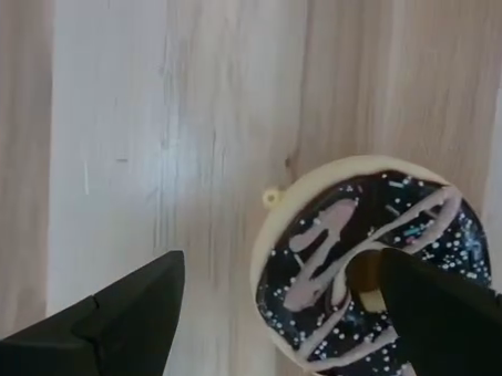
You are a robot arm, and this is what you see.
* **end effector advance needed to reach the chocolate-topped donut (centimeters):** 1.3
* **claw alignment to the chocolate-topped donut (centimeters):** 3.4 right / 1.4 up
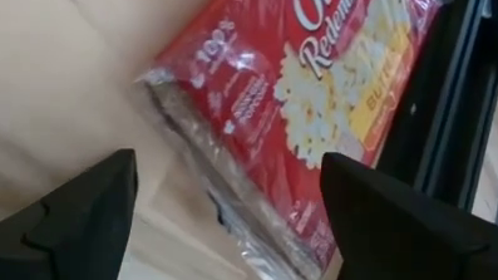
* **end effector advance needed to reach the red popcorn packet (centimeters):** 3.0
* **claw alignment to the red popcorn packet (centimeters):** 1.7 right / 1.5 up
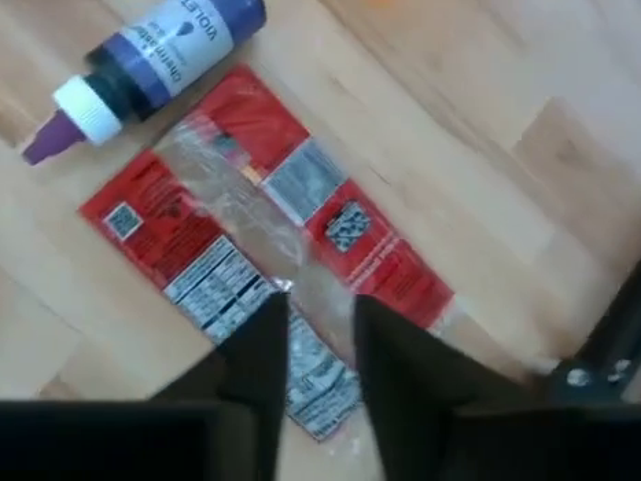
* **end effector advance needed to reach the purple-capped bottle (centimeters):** 10.1
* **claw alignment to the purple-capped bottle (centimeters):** 6.0 left / 6.1 up
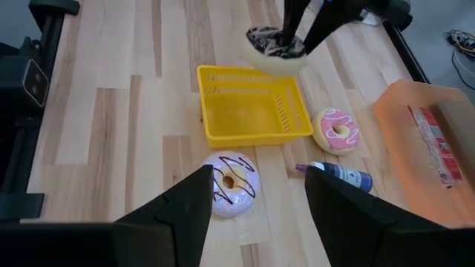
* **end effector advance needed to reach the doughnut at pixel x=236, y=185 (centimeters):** 17.1
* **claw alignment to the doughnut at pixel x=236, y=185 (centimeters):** 1.2 left / 11.5 down
